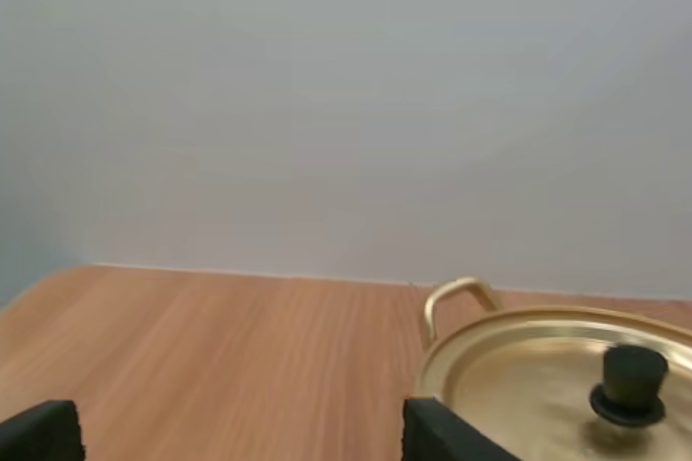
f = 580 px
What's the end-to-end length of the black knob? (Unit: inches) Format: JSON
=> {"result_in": 1.2}
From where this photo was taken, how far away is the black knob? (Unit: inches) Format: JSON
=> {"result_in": 8.6}
